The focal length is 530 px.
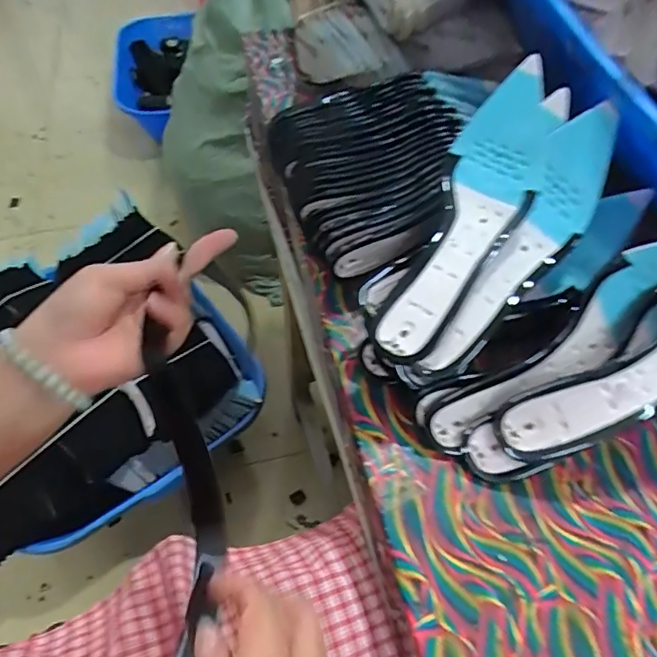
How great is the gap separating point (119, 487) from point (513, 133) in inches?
33.45

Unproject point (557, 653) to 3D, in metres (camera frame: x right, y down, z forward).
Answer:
(0.140, 0.199, 0.323)

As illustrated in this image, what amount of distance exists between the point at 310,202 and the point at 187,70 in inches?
47.21

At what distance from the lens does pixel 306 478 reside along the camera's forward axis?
109.6cm

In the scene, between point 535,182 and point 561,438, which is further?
point 535,182

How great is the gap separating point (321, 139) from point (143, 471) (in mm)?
697

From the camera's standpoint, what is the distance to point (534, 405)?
14.36 inches

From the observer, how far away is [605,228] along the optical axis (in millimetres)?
443

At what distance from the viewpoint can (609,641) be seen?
32.8 centimetres

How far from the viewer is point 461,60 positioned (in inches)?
26.78

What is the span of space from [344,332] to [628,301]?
0.218 m

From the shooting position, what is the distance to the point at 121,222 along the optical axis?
118.8 centimetres

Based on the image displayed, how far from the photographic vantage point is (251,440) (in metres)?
1.154

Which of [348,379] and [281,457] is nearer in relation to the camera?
[348,379]

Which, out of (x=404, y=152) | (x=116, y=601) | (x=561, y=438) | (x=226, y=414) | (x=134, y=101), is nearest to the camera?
(x=561, y=438)

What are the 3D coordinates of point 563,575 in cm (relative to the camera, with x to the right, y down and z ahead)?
(15.5, 16.4, 34.9)

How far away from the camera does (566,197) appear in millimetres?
432

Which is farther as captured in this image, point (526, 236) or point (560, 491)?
point (526, 236)

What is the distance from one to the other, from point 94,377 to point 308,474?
813 millimetres

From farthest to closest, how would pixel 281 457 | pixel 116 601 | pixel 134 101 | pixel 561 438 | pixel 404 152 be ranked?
1. pixel 134 101
2. pixel 281 457
3. pixel 404 152
4. pixel 116 601
5. pixel 561 438

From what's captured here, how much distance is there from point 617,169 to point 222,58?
1167 mm

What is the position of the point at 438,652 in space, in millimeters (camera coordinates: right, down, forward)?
(67, 197, 320)

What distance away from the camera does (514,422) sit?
367 mm
